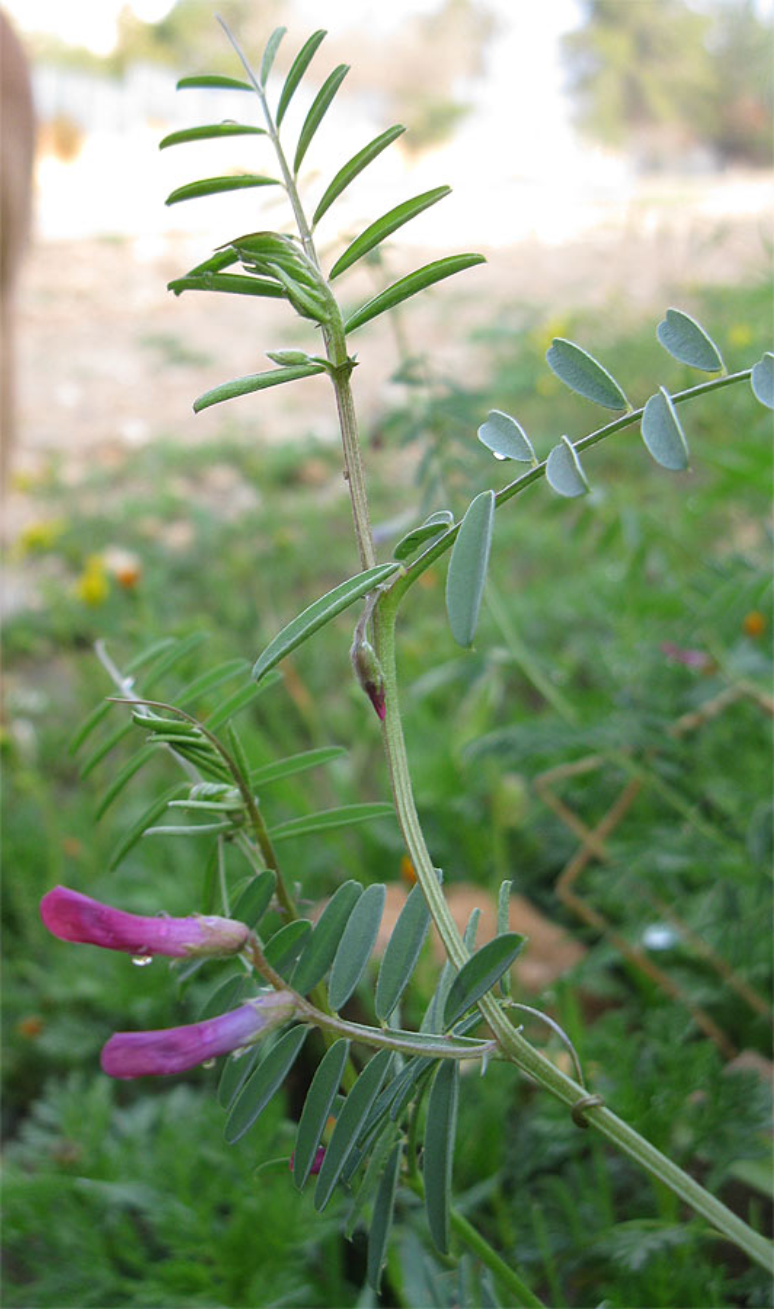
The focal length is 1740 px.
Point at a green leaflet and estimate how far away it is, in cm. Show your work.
Pixel: (441, 1151)
Edge pixels: (437, 1248), (447, 1059)
Size in pixels = √((447 − 437)² + (1248 − 1059)²) = 189 px
Physical size ≈ 1.5 cm
Distance from the camera = focal length × physical size / size in pixels = 1740 × 1.5 / 189 = 13.8 cm
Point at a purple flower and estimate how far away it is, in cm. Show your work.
Pixel: (138, 928)
Edge pixels: (41, 914), (245, 944)
Size in pixels = √((245 − 41)² + (944 − 914)²) = 206 px
Physical size ≈ 1.6 cm
Distance from the camera = focal length × physical size / size in pixels = 1740 × 1.6 / 206 = 13.5 cm
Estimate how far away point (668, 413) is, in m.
0.136
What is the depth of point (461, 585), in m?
0.125
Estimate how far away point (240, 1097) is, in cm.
14.2
